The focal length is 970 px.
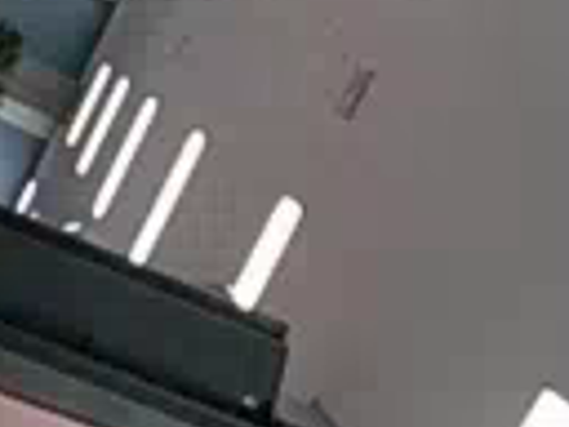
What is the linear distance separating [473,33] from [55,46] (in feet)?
24.15

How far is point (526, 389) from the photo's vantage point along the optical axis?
251.9cm

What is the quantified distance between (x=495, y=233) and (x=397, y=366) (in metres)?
0.53

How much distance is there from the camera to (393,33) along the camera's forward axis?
4.26 meters

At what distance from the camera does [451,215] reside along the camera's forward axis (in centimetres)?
320.1

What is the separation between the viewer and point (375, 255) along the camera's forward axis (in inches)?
139.02

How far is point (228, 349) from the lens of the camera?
1.83m

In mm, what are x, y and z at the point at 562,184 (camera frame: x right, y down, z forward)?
(759, -81, 2755)

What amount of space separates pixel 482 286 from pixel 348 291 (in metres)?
0.80

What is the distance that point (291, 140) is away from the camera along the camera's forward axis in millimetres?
4851

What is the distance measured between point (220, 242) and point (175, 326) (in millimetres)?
3359

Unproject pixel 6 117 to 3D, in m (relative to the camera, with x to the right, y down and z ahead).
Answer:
(-3.001, -1.033, 10.122)

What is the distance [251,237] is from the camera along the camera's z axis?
4777 millimetres

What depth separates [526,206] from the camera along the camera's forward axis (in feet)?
9.36

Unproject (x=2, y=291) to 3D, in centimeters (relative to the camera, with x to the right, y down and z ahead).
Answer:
(-49.9, 13.7, 165.8)

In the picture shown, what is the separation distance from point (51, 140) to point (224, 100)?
4.54 meters

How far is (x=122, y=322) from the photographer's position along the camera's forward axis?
174.4cm
